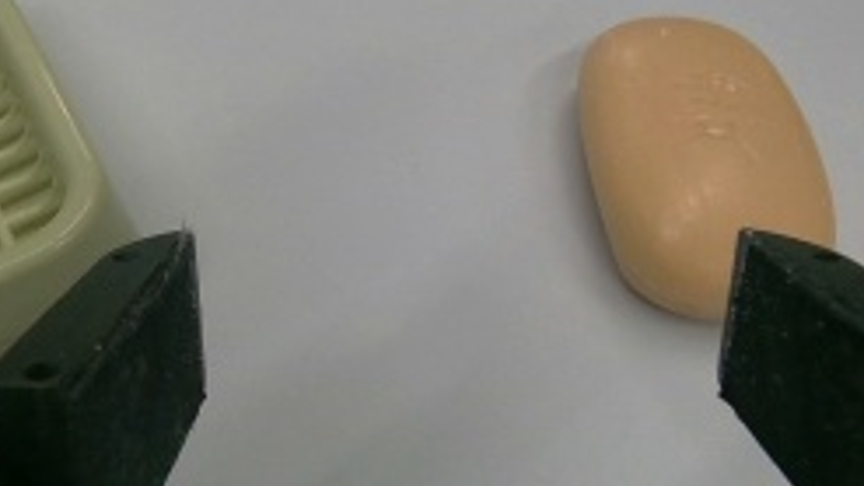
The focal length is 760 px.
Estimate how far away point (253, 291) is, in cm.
18.0
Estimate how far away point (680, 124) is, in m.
0.182
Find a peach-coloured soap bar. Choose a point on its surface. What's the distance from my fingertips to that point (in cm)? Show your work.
Where the fingertips would meet: at (446, 285), depth: about 11.4 cm
Peach-coloured soap bar: at (697, 138), depth: about 17.9 cm
Ahead = object depth - fingertip depth = 17.9 - 11.4 = 6.5 cm
Right of the fingertips: about 6.5 cm
Down from the fingertips: about -3.0 cm
Straight-line distance = sqrt(ahead^2 + right^2 + down^2) = sqrt(6.5^2 + 6.5^2 + (-3.0)^2) = 9.7 cm
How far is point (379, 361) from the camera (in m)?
0.172
